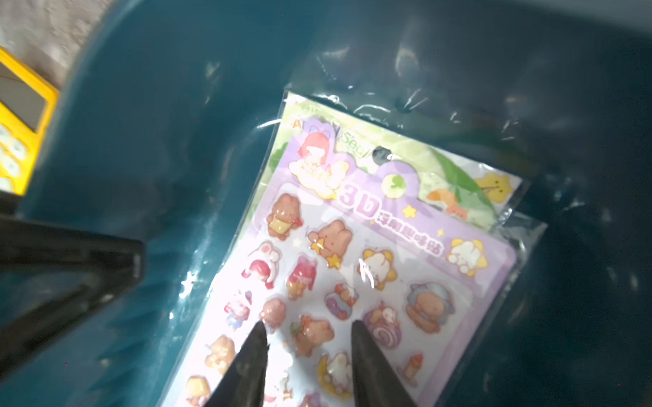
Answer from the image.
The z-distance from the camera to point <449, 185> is 103 millimeters.
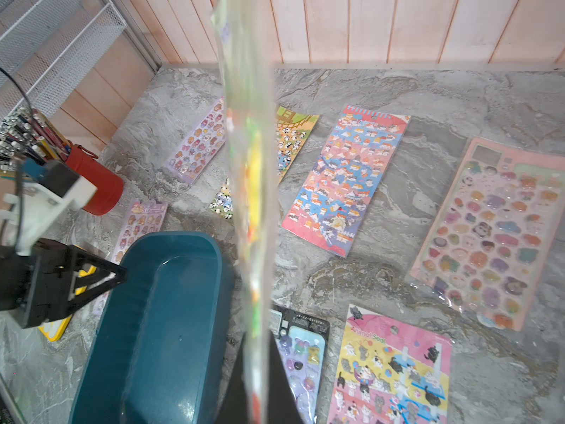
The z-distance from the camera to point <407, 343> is 262 millimeters.
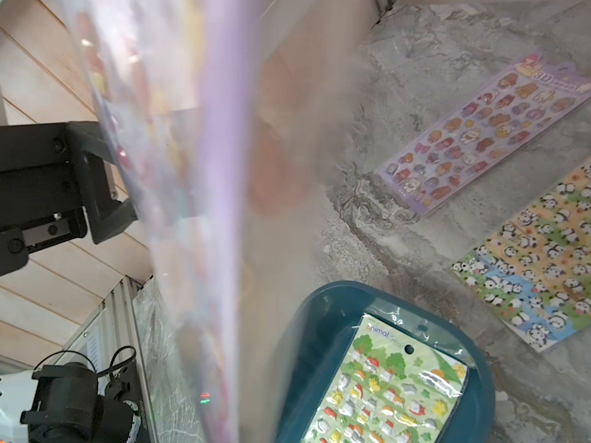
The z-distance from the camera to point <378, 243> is 416 millimeters.
